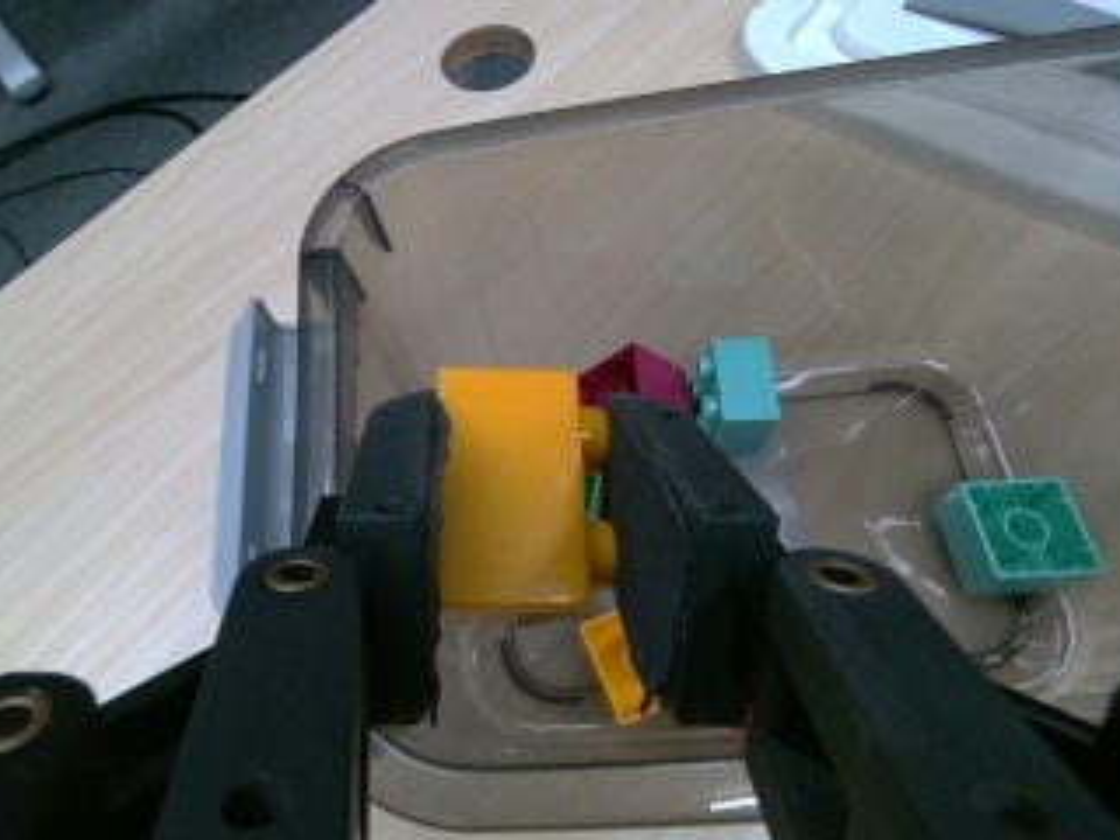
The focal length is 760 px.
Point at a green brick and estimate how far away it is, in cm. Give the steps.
Pixel: (1023, 533)
Edge pixels: (1002, 481), (1035, 592)
Apparent span = sqrt((1035 - 1002)^2 + (592 - 481)^2) = 116 px
Actual span ≈ 3.5 cm
Distance = focal length * actual span / apparent span = 760 * 3.5 / 116 = 22.9 cm
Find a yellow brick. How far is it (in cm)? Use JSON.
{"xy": [512, 481], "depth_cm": 10.4}
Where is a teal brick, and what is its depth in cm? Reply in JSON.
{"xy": [736, 390], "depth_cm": 25.8}
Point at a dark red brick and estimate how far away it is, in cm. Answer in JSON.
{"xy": [635, 372], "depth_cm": 26.9}
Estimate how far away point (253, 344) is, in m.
0.198
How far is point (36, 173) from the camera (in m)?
1.296
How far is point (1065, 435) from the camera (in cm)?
27.1
